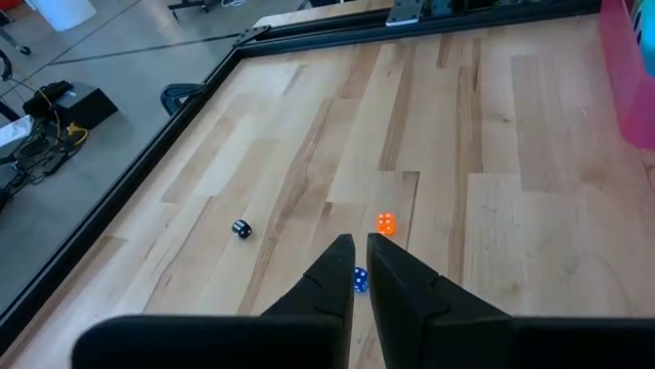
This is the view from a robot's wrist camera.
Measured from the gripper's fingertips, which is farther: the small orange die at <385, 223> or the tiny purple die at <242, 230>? The tiny purple die.
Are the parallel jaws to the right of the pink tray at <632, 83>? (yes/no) No.
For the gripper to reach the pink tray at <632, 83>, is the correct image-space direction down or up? Up.
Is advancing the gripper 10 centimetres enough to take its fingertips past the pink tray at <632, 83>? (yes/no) No.
